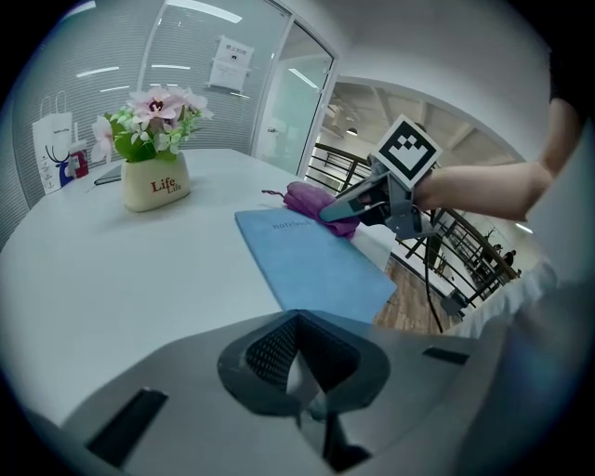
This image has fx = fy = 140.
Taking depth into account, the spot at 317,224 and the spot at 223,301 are 17.9cm apart.
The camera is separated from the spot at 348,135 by 303.9cm.
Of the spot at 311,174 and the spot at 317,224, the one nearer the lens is the spot at 317,224.
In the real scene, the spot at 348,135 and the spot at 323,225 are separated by 409.4cm, point to point.
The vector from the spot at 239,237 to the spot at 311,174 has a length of 298.8cm.
